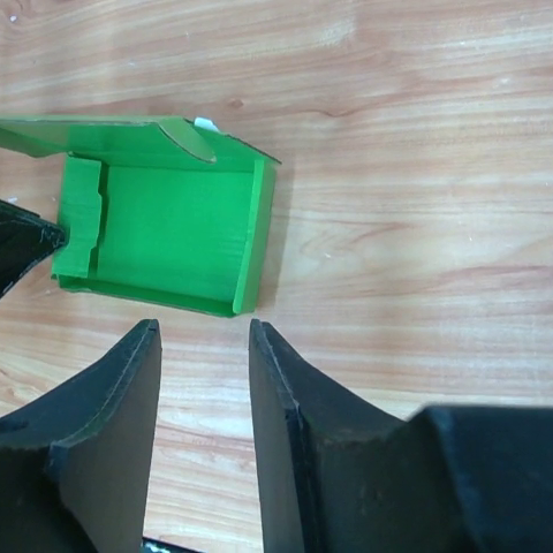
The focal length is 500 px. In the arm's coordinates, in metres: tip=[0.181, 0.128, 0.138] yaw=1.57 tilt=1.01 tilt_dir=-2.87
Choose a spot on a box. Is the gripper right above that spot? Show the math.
Box: at (166, 201)
Spot straight below the gripper: (292, 323)
Error right in the picture ≈ -0.075 m
Error up in the picture ≈ 0.074 m
Picture right, in the arm's axes = (cos(yaw), sin(yaw)) = (cos(1.57), sin(1.57)) = (0.001, 1.000)
Picture up, in the arm's axes = (-sin(yaw), cos(yaw)) = (-1.000, 0.001)
Move = error right × picture right + error up × picture up = -0.075 × (0.001, 1.000) + 0.074 × (-1.000, 0.001) = (-0.074, -0.075) m
New position = tip + move = (0.181, 0.128) + (-0.074, -0.075) = (0.107, 0.053) m
Length of the move = √((-0.074)² + (-0.075)²) = 0.105 m
Lined up (within 0.02 m)? 0.105 ≥ 0.02, so no
